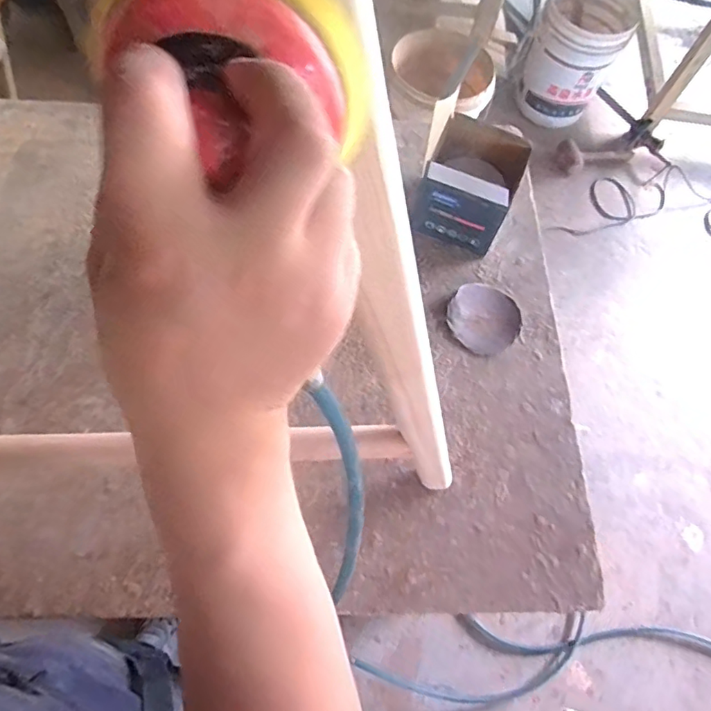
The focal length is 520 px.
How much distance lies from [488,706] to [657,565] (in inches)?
22.67

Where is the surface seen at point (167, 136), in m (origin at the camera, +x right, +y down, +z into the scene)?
(-0.055, -0.064, 0.153)

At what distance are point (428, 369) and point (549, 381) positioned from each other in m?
0.363

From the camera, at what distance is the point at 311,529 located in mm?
657

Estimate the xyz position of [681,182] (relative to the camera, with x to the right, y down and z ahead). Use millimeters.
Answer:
(1066, -566, 1706)

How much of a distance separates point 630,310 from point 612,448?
48.1 centimetres

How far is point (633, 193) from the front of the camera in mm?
1707

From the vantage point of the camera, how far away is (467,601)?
0.627 m

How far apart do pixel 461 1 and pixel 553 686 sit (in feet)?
5.905

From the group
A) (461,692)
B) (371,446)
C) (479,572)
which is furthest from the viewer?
(461,692)

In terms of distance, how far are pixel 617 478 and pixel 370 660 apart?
2.579ft

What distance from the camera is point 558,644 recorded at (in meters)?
1.273

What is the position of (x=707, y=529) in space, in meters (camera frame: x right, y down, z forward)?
(0.929, 0.460, 1.378)

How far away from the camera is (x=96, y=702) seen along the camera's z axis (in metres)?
0.401

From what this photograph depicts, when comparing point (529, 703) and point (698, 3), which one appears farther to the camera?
point (698, 3)

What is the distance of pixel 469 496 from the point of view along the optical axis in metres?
0.670

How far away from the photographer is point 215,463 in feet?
0.702

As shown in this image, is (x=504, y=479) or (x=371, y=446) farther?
(x=504, y=479)

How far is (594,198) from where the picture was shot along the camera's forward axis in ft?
5.630

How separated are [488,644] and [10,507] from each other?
1093 millimetres

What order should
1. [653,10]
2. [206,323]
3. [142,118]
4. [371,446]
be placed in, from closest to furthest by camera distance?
[142,118]
[206,323]
[371,446]
[653,10]

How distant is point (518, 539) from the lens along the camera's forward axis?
25.59 inches

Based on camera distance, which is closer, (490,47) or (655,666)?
(655,666)
